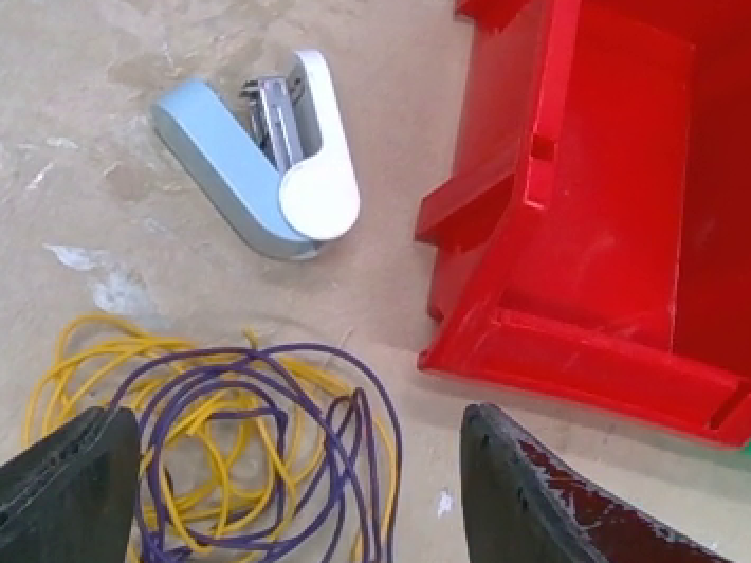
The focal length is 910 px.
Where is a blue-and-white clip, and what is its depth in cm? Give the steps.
Location: (276, 178)
Edge pixels: (197, 182), (345, 143)
Apparent size = sqrt((345 - 197)**2 + (182 - 143)**2) = 153 px
Real size ~ 4.7 cm
Distance from the camera = focal length * real size / apparent size = 910 * 4.7 / 153 = 28.0 cm
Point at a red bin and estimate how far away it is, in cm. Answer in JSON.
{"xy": [644, 216], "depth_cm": 35.0}
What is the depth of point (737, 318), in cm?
31.3
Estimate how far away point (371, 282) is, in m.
0.307
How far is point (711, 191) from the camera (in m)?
0.345
